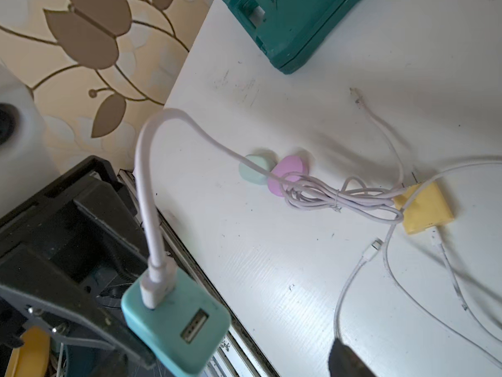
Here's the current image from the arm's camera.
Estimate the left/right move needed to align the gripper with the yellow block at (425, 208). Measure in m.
To be in line with the yellow block at (425, 208), the fingertips should slide 0.197 m right.
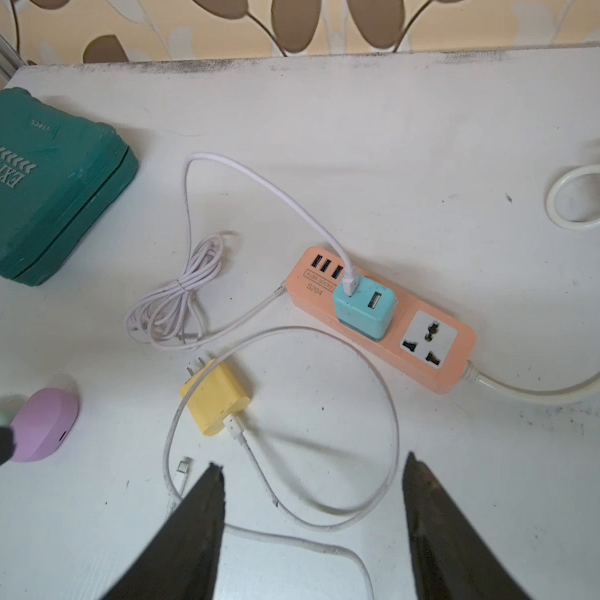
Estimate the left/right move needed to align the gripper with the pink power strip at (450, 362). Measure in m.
To be in line with the pink power strip at (450, 362), the fingertips should slide 0.104 m right.
